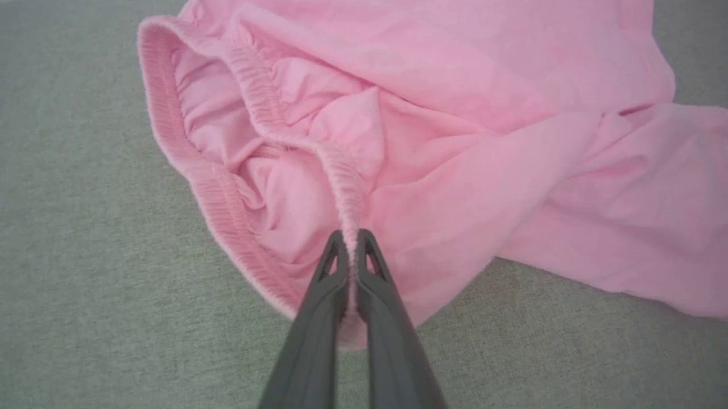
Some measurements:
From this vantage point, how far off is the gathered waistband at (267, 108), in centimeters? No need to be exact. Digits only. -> 14
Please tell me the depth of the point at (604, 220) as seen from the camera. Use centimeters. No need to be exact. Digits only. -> 14
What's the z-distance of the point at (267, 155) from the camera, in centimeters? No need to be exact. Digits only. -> 14
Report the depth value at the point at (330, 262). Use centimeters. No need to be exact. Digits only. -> 9
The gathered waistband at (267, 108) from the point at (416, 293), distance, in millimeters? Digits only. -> 112
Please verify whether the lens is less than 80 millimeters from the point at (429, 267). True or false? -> false
